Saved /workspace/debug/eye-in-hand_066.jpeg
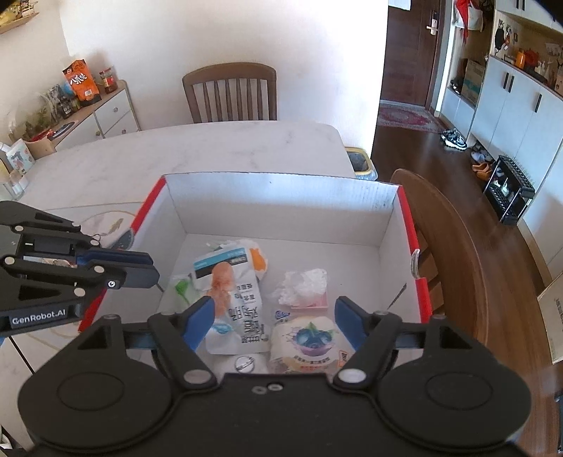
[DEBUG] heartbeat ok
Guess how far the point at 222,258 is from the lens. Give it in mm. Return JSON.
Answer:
{"value_mm": 260}
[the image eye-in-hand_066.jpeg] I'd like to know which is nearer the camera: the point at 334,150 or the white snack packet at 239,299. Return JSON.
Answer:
{"value": "white snack packet at 239,299"}
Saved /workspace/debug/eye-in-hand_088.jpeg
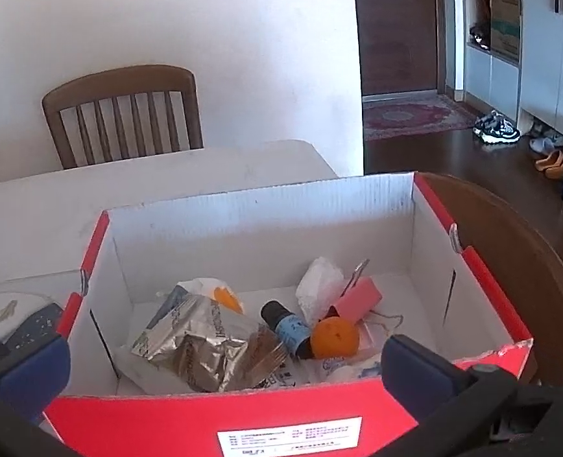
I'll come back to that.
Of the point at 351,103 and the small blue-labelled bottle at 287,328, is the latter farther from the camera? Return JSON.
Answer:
{"value": false}
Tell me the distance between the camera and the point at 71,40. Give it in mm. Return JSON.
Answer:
{"value_mm": 1138}
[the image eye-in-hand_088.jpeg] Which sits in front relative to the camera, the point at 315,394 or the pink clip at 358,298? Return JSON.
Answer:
{"value": "point at 315,394"}
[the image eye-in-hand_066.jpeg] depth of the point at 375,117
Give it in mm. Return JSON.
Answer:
{"value_mm": 1111}
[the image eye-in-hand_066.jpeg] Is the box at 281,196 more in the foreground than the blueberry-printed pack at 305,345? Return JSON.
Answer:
{"value": false}
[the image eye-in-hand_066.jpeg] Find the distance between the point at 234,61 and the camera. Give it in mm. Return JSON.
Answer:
{"value_mm": 940}
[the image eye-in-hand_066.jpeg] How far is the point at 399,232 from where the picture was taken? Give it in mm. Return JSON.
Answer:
{"value_mm": 234}
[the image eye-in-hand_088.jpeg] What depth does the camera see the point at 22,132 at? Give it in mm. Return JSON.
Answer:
{"value_mm": 1240}
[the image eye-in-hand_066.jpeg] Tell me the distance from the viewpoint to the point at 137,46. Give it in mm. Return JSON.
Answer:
{"value_mm": 834}
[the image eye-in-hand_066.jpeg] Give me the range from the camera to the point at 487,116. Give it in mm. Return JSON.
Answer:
{"value_mm": 1423}
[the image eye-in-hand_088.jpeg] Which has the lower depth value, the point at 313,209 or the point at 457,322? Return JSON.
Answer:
{"value": "point at 457,322"}
